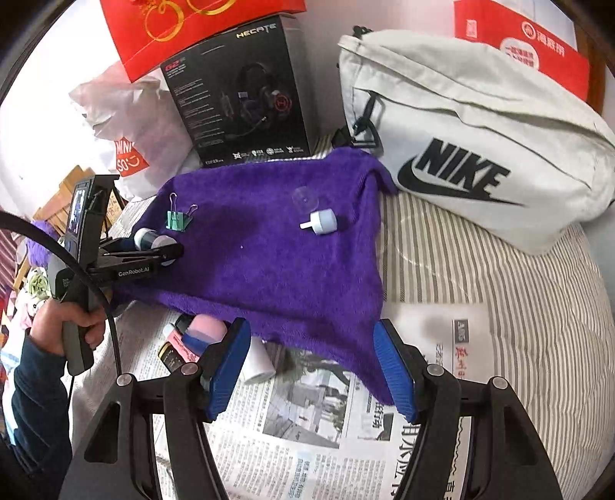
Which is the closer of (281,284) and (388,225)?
(281,284)

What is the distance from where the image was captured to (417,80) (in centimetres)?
16.8

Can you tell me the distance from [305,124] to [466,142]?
23.1 centimetres

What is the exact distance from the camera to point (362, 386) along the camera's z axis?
158 mm

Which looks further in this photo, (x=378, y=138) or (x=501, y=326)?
(x=378, y=138)

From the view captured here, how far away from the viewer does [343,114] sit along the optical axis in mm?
364

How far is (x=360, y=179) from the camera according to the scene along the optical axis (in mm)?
242

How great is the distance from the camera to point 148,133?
277 mm

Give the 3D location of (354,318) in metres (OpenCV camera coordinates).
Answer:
(0.028, 0.037, 0.151)

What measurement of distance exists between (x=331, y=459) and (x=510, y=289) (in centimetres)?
22.3

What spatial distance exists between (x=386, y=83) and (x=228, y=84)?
22.4 centimetres

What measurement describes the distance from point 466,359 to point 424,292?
7.1 centimetres

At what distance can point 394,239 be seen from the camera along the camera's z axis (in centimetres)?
23.5

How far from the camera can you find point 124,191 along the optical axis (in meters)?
0.38

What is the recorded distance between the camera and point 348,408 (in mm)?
151

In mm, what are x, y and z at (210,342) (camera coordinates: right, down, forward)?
(-82, 65, 172)

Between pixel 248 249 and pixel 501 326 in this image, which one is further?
pixel 248 249

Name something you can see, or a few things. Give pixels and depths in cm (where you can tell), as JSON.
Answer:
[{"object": "purple towel", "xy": [277, 269], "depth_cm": 23.0}, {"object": "grey Nike bag", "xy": [473, 142], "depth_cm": 15.7}, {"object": "small white USB plug", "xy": [322, 223], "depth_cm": 22.8}, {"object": "clear plastic cap", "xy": [306, 198]}, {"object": "green binder clip", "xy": [178, 220], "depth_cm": 29.3}, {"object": "black headset box", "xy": [246, 100], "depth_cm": 27.9}]
